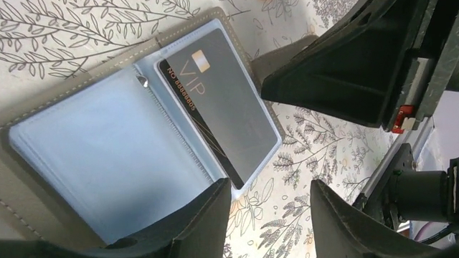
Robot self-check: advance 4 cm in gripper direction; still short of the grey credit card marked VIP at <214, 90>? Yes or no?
Yes.

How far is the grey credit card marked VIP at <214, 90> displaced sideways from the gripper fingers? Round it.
3 cm left.

